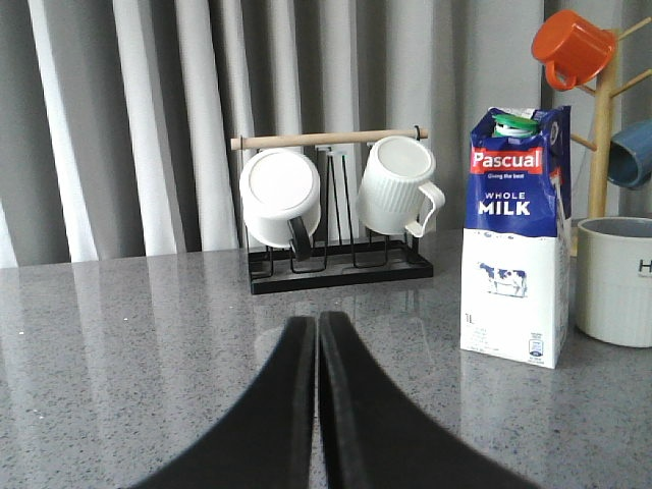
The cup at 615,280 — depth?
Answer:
42 cm.
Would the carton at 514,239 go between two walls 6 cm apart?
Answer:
No.
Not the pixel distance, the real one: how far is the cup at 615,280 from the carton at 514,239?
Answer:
10 cm.
